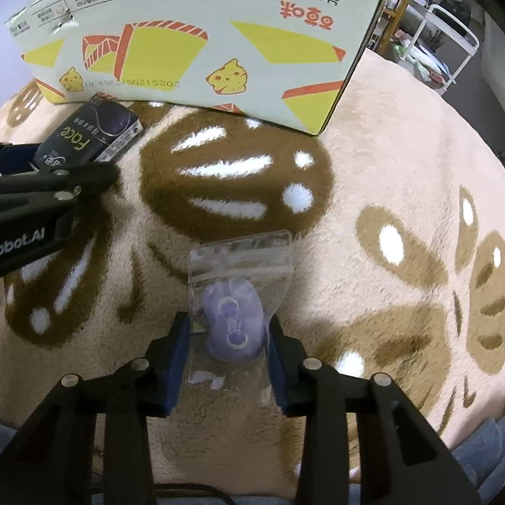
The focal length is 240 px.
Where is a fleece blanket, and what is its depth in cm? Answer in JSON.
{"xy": [410, 225], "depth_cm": 10.6}
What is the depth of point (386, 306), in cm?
9.9
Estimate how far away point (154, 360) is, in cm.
7.6
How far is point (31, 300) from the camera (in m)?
0.099
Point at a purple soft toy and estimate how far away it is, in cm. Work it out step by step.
Location: (231, 304)
Endpoints: (228, 280), (238, 361)
Apparent size = sqrt((238 - 228)**2 + (361 - 280)**2) = 82 px
Physical size ~ 3.3 cm
Depth = focal length * physical size / apparent size = 240 * 3.3 / 82 = 9.7 cm
